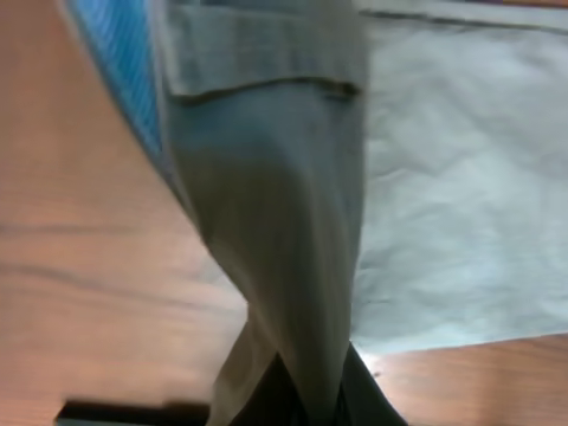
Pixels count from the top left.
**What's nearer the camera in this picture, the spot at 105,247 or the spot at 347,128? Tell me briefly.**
The spot at 347,128, it seems.

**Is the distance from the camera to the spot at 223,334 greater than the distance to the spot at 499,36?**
yep

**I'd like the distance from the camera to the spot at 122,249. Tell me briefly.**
Around 0.353m.

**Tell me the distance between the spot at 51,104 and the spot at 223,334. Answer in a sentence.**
That's roughly 0.244m.

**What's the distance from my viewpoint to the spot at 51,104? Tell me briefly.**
Roughly 0.318m.

